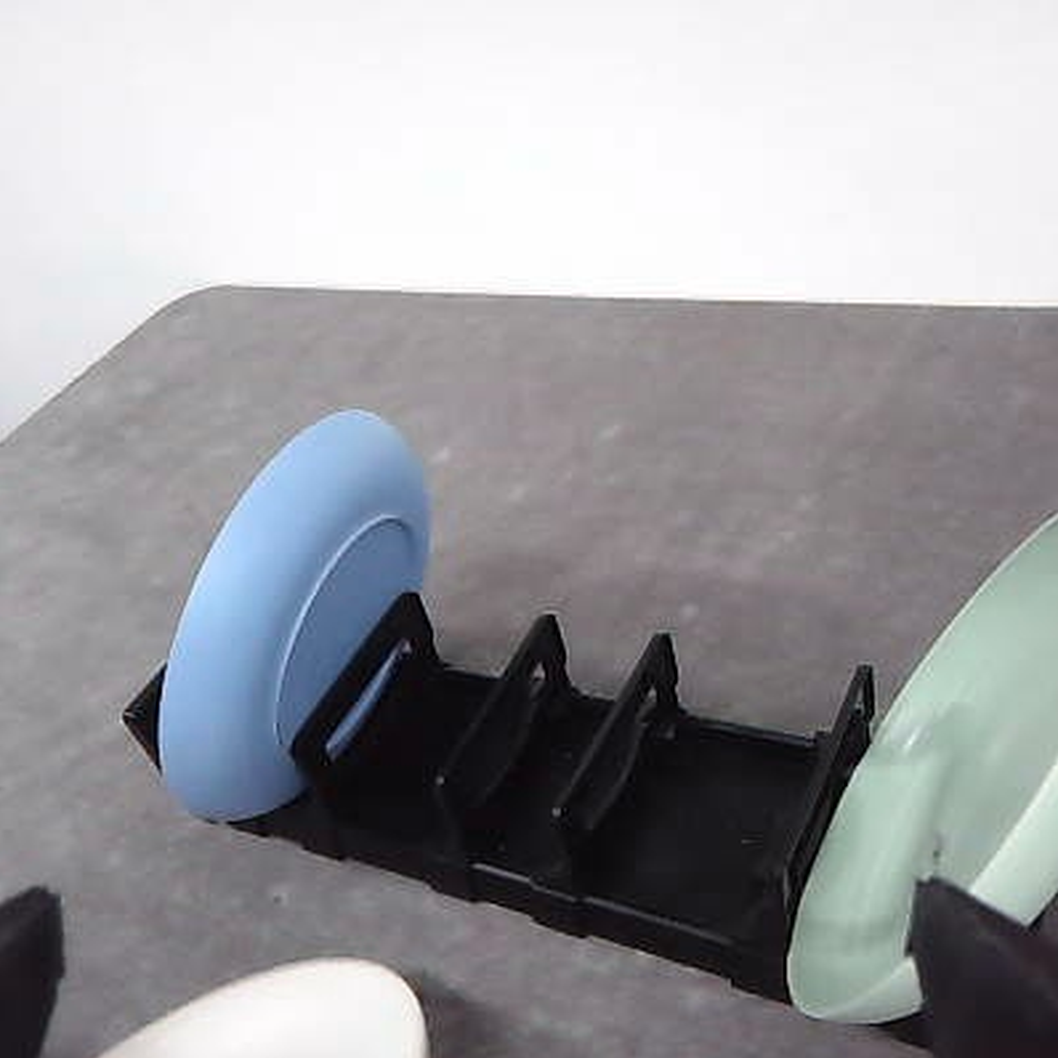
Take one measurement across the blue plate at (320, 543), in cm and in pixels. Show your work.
Physical size ≈ 18.4 cm
Opposite edges: (179, 798), (395, 428)
Apparent size = sqrt((395 - 179)^2 + (798 - 428)^2) = 428 px
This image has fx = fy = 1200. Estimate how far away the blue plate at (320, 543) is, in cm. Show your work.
Distance = focal length * physical size / apparent size = 1200 * 18.4 / 428 = 51.6 cm
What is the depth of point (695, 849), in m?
0.514
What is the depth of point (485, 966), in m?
0.510
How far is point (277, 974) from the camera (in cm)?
46.8
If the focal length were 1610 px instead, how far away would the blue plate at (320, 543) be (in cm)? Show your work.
Distance = focal length * physical size / apparent size = 1610 * 18.4 / 428 = 69.2 cm
